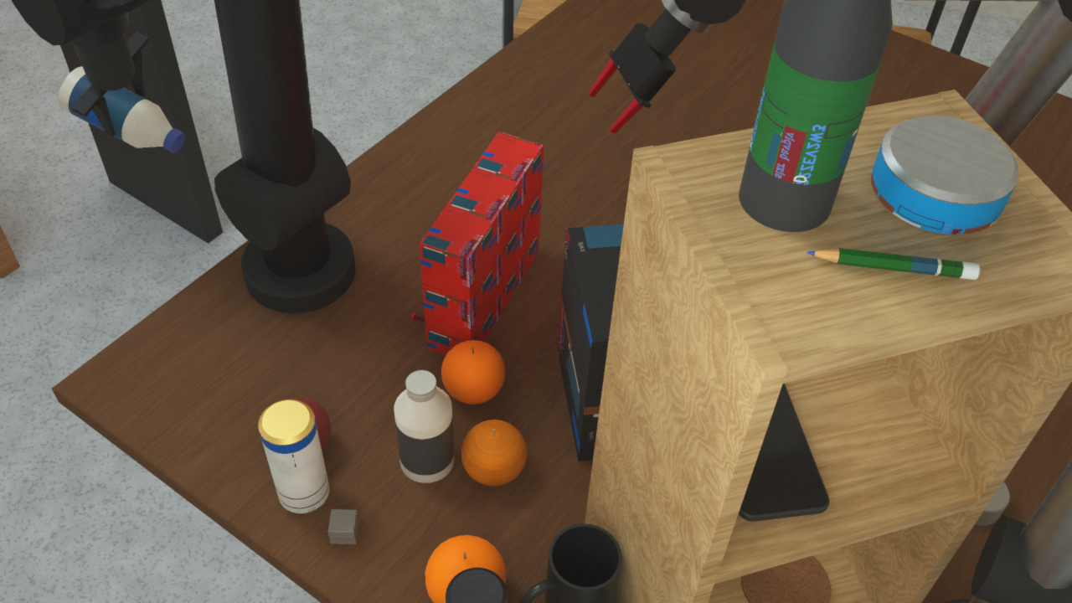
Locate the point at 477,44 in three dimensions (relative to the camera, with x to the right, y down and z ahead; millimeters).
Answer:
(-170, -748, 3031)

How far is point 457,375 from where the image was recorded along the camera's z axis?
1.137m

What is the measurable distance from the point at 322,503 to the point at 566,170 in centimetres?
60.4

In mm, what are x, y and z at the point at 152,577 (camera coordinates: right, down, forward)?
(-696, 500, 1884)

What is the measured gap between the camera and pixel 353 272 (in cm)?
129.1

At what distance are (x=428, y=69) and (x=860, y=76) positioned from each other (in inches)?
97.59

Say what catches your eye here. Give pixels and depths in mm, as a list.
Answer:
- bottle (124, 115): 1331 mm
- can (944, 175): 644 mm

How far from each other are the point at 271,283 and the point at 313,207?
0.130 meters

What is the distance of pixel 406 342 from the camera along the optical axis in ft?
4.060

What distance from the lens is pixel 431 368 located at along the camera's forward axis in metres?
1.213

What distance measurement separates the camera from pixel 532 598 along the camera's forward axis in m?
0.932

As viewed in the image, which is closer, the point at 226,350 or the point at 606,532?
the point at 606,532

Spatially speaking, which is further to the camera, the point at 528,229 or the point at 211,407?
the point at 528,229

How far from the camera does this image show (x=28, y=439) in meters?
2.074

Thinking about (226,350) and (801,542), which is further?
(226,350)

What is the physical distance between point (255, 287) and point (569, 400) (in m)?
0.403

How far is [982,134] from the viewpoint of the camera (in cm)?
67.2

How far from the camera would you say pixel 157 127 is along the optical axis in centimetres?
134.3
